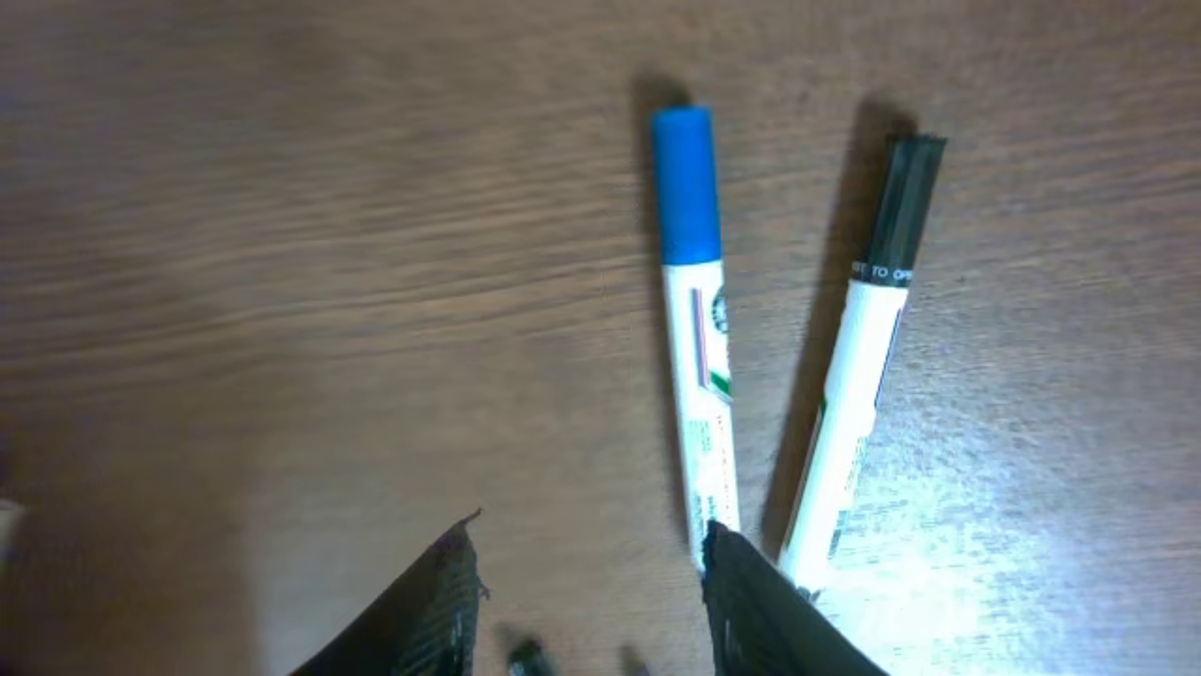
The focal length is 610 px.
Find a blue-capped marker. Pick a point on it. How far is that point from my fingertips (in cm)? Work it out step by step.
Where the fingertips would meet: pixel (593, 559), depth ≈ 9.5 cm
Blue-capped marker: pixel (682, 130), depth ≈ 14.9 cm
Ahead = object depth − fingertip depth = 14.9 − 9.5 = 5.4 cm
Right of the fingertips ≈ 2.2 cm
Down from the fingertips ≈ -8.5 cm
Distance = √(ahead² + right² + down²) = √(5.4² + 2.2² + (-8.5)²) = 10.3 cm
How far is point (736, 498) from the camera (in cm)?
19.3
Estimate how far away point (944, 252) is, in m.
0.17
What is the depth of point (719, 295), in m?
0.16
